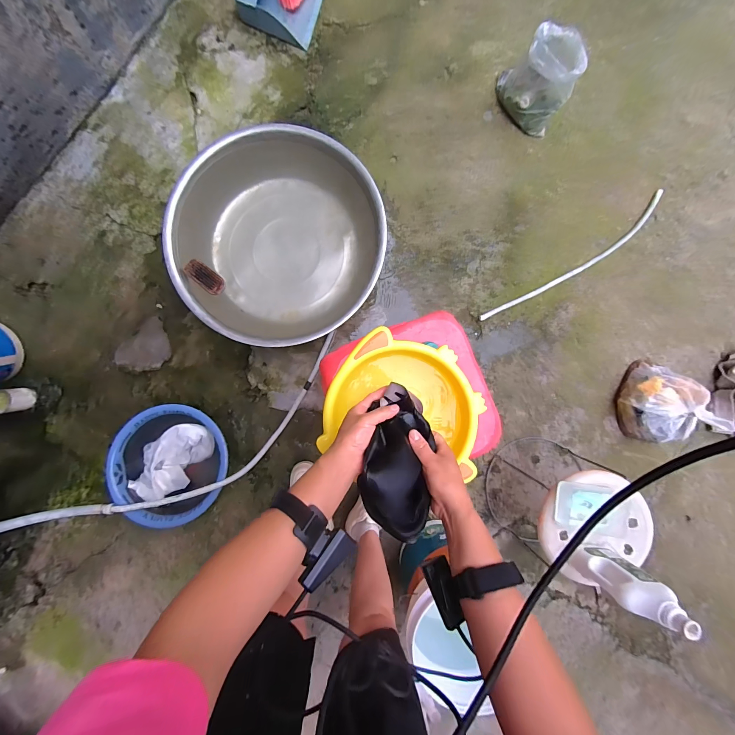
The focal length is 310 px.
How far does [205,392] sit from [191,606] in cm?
97.1

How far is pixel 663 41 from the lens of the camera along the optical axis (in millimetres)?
1160

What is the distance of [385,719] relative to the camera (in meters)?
0.422

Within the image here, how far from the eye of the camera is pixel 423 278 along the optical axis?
1.108 m

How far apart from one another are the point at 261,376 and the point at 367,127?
3.164 ft

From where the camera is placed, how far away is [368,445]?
1.340 feet

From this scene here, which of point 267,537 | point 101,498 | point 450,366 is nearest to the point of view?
point 267,537

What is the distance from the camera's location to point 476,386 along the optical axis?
0.617 meters

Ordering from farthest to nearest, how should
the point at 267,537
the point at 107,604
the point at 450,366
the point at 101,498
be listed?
the point at 101,498
the point at 107,604
the point at 450,366
the point at 267,537

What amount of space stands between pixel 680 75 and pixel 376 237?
130.9 centimetres

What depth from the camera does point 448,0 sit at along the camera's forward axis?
1.139m

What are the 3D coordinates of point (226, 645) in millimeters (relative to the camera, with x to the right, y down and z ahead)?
(-118, 233, 261)

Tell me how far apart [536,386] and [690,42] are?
1.382 metres

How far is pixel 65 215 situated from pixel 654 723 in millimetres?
2633

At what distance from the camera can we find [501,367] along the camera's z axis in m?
1.108

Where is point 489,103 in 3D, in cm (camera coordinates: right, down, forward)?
(43.5, -93.8, 110.5)

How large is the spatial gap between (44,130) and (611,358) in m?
1.989

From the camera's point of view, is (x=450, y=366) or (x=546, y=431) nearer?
(x=450, y=366)

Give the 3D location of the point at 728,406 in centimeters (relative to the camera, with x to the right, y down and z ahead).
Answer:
(126.9, 13.8, 109.5)

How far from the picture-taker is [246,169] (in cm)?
99.8

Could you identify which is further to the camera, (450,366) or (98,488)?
(98,488)

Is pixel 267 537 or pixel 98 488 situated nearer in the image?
pixel 267 537

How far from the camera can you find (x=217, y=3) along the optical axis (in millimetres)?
1055
